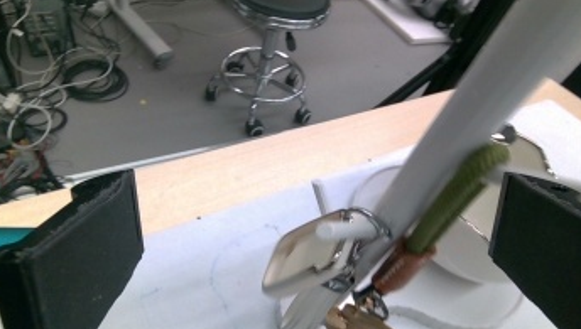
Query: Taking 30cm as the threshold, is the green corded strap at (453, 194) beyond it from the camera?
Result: nope
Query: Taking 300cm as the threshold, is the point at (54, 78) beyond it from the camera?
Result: nope
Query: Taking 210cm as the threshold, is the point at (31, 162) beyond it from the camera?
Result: nope
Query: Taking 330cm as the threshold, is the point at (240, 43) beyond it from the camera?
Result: nope
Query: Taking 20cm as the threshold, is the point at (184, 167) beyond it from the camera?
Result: yep
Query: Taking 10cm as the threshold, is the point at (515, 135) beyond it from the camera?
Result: yep
